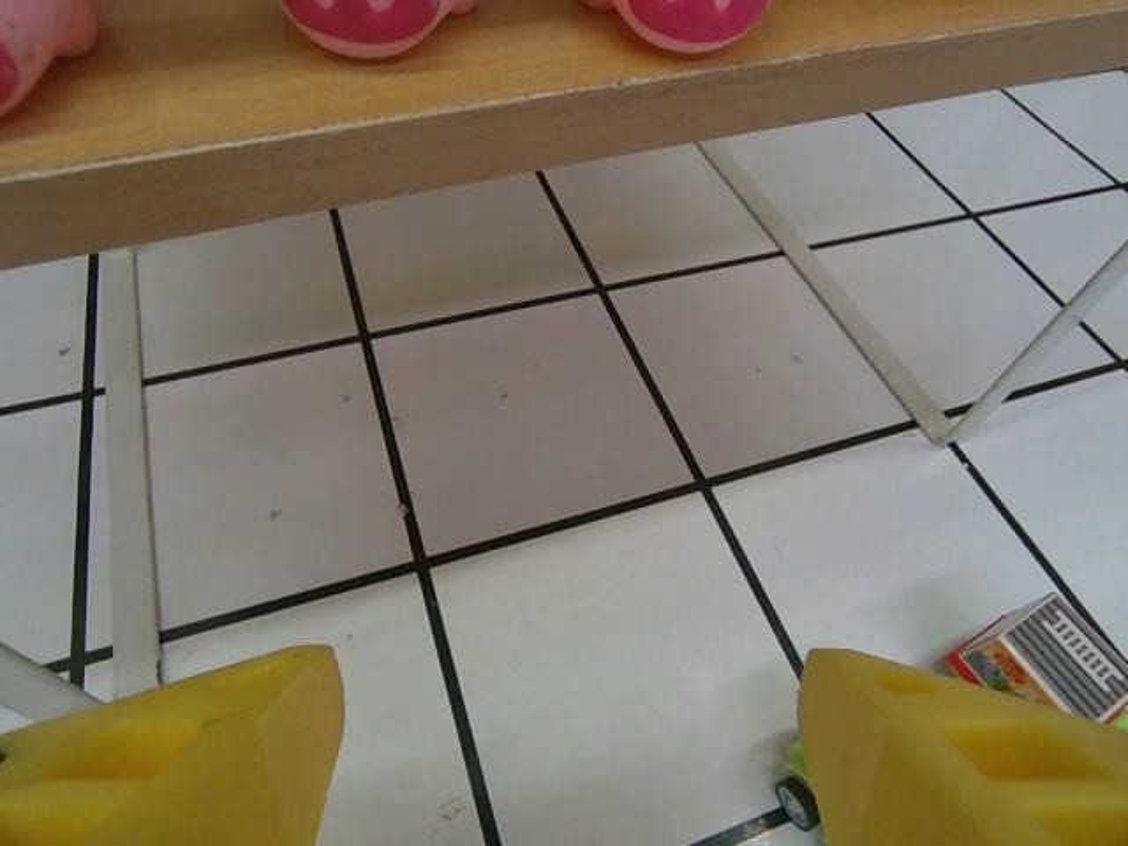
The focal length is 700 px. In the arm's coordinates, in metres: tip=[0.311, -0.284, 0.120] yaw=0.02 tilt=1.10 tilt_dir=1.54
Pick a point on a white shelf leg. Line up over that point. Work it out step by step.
White shelf leg: at (127, 432)
Going straight down, the gripper lands at: (528, 809)
Gap right in the image ~ -0.144 m
Gap up in the image ~ 0.114 m
Image right, in the arm's axes = (cos(yaw), sin(yaw)) = (cos(0.02), sin(0.02)) = (1.000, 0.020)
Image up, in the arm's axes = (-sin(yaw), cos(yaw)) = (-0.020, 1.000)
Move = gap right * image right + gap up * image up = -0.144 * (1.000, 0.020) + 0.114 * (-0.020, 1.000) = (-0.146, 0.111) m
New position = tip + move = (0.311, -0.284) + (-0.146, 0.111) = (0.165, -0.173) m
Distance to move = sqrt((-0.146)**2 + 0.111**2) = 0.183 m
Lined up before moving (within 0.02 m)? 0.183 >= 0.02, so no
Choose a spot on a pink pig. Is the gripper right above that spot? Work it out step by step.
Pink pig: at (41, 30)
Going straight down, the gripper lands at: (528, 809)
Gap right in the image ~ -0.062 m
Gap up in the image ~ 0.049 m
Image right, in the arm's axes = (cos(yaw), sin(yaw)) = (cos(0.02), sin(0.02)) = (1.000, 0.020)
Image up, in the arm's axes = (-sin(yaw), cos(yaw)) = (-0.020, 1.000)
Move = gap right * image right + gap up * image up = -0.062 * (1.000, 0.020) + 0.049 * (-0.020, 1.000) = (-0.063, 0.048) m
New position = tip + move = (0.311, -0.284) + (-0.063, 0.048) = (0.248, -0.236) m
Distance to move = sqrt((-0.063)**2 + 0.048**2) = 0.079 m
Lined up (within 0.02 m)? 0.079 >= 0.02, so no
